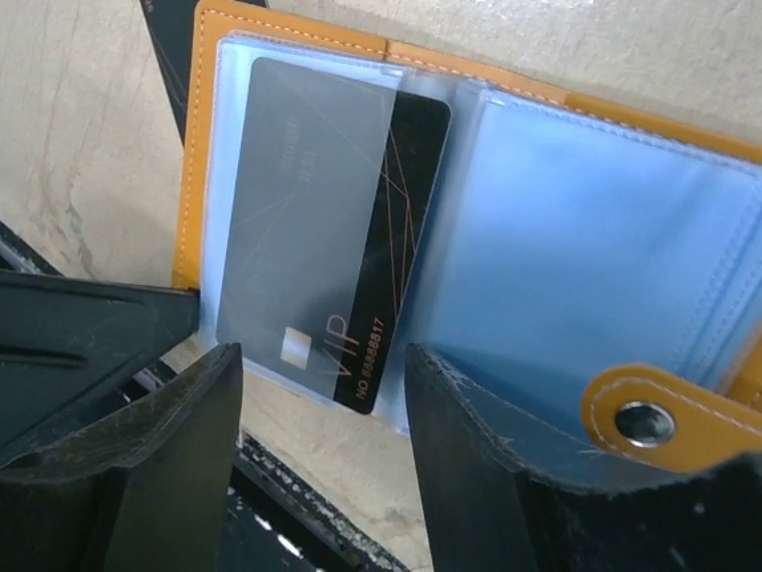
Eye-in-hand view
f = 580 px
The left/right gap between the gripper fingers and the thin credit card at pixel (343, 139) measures 0.6 cm right.
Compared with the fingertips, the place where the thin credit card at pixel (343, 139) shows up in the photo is higher.
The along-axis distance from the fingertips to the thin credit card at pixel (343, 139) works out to 3.4 cm.
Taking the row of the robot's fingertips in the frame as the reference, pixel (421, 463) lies below it.
